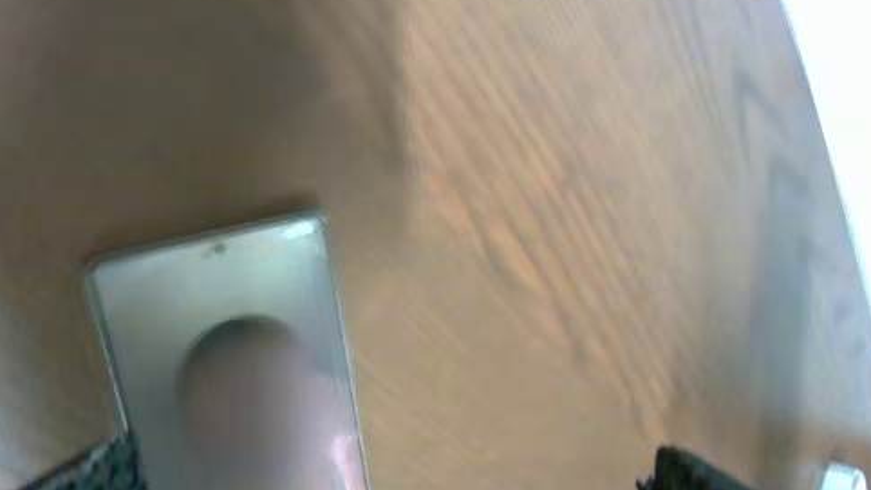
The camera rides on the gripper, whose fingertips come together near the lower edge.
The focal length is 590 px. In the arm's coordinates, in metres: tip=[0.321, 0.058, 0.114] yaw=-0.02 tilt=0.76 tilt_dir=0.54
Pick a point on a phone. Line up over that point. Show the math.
Phone: at (215, 311)
Going straight down, the gripper lands at: (181, 356)
Gap right in the image ~ 0.010 m
Gap up in the image ~ 0.013 m
Image right, in the arm's axes = (cos(yaw), sin(yaw)) = (cos(-0.02), sin(-0.02)) = (1.000, -0.020)
Image up, in the arm's axes = (-sin(yaw), cos(yaw)) = (0.020, 1.000)
Move = gap right * image right + gap up * image up = 0.010 * (1.000, -0.020) + 0.013 * (0.020, 1.000) = (0.010, 0.013) m
Goal = tip + move = (0.321, 0.058) + (0.010, 0.013) = (0.331, 0.071) m
Length of the move = sqrt(0.010**2 + 0.013**2) = 0.016 m
Lined up already (within 0.02 m)? 0.016 < 0.02, so yes
